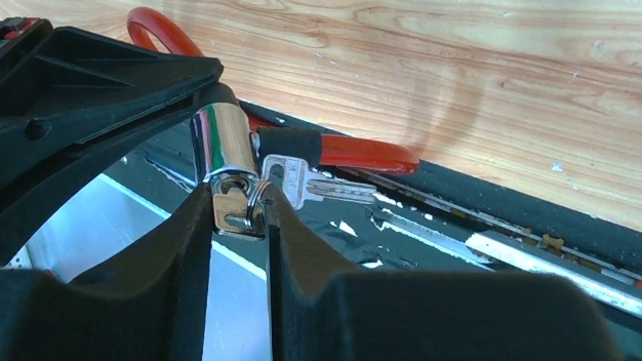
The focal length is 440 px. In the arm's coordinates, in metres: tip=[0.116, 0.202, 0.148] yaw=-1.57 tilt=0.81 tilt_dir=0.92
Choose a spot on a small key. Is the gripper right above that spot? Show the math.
Small key: at (307, 182)
Where the gripper would land: (274, 176)
Offset right in the image ≈ 0.005 m
Offset up in the image ≈ -0.006 m
Image right, in the arm's axes = (cos(yaw), sin(yaw)) = (cos(-1.57), sin(-1.57)) = (0.001, -1.000)
Image up, in the arm's axes = (-sin(yaw), cos(yaw)) = (1.000, 0.001)
Move = offset right × image right + offset up × image up = 0.005 × (0.001, -1.000) + (-0.006) × (1.000, 0.001) = (-0.006, -0.005) m
Goal = tip + move = (0.116, 0.202) + (-0.006, -0.005) = (0.110, 0.197) m
Length of the move = √((-0.006)² + (-0.005)²) = 0.008 m
Lined up (within 0.02 m)? 0.008 < 0.02, so yes
